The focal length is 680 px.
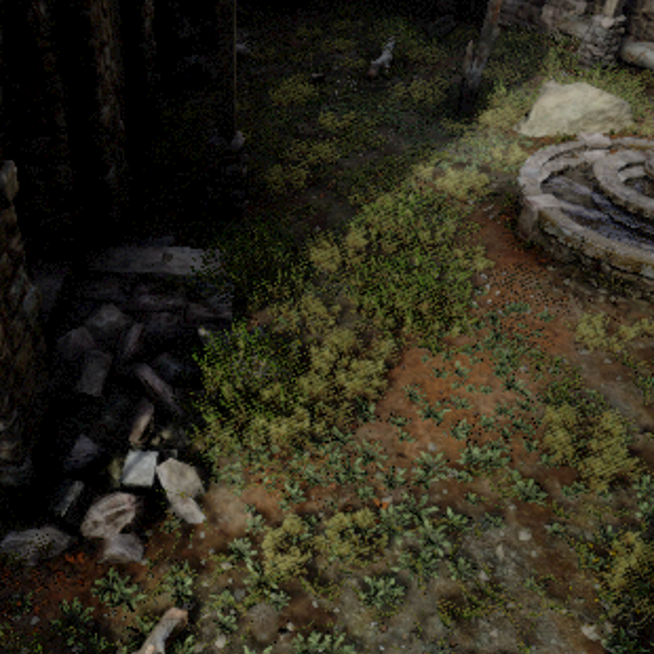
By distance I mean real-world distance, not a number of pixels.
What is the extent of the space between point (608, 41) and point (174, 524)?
15.9 m

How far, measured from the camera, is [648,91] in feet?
54.7

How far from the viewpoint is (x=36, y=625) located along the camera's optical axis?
5829mm

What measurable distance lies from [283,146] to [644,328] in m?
7.50

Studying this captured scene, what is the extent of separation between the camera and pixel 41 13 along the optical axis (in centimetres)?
754

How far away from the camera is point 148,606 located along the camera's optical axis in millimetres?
6096

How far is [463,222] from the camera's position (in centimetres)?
1175

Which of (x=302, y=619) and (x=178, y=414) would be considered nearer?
(x=302, y=619)

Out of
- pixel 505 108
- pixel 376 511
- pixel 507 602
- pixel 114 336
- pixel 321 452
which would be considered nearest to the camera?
pixel 507 602

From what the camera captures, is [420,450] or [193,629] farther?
[420,450]

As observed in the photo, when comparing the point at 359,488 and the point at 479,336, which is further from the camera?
the point at 479,336

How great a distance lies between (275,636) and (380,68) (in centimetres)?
1501

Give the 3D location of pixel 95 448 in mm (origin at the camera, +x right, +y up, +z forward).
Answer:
(-2511, -1316, 6972)

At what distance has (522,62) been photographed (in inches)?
701

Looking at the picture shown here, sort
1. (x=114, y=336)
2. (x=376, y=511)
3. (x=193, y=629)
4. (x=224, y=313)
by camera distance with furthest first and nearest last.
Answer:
1. (x=224, y=313)
2. (x=114, y=336)
3. (x=376, y=511)
4. (x=193, y=629)

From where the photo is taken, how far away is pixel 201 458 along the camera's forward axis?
738 cm

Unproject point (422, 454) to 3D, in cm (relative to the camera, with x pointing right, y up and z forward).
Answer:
(97, -139, 768)

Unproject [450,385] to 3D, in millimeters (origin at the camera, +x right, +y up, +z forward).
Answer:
(1410, -704, 8616)

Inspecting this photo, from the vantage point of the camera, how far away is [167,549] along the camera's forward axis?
258 inches

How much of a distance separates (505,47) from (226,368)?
564 inches

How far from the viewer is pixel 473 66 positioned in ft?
49.2

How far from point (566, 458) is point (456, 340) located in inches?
84.1

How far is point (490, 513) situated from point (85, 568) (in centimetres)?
409
